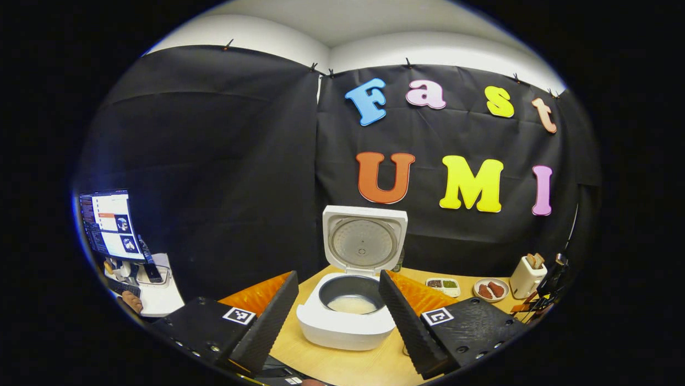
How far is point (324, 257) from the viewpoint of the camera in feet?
3.488

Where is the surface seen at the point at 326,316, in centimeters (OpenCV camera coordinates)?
(-3.3, 27.1, 26.2)

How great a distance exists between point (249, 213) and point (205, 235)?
249mm

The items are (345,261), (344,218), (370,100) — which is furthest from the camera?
(370,100)

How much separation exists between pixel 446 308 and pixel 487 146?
906 millimetres

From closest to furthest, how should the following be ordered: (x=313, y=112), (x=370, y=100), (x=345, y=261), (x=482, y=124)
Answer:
(x=345, y=261) → (x=482, y=124) → (x=370, y=100) → (x=313, y=112)

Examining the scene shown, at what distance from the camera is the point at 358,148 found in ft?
3.060

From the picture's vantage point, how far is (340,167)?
38.48 inches

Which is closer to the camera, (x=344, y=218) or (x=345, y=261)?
(x=344, y=218)

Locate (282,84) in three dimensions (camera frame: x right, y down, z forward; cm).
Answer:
(-33.7, -69.4, 77.0)

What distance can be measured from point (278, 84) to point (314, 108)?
298 millimetres

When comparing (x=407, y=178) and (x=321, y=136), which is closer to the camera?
(x=407, y=178)

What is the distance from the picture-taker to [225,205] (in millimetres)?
646

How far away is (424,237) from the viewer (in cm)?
77.7

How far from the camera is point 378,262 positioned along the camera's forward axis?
0.474 m

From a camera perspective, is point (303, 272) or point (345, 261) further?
point (303, 272)

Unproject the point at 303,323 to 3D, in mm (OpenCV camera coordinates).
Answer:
(-76, 278, 239)

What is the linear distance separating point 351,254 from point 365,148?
2.123ft

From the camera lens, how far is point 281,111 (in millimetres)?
806

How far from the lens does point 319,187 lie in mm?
1038

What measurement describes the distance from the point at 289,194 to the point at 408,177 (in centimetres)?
61.3

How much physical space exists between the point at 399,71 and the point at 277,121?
0.781 meters

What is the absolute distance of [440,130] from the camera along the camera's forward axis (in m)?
0.725
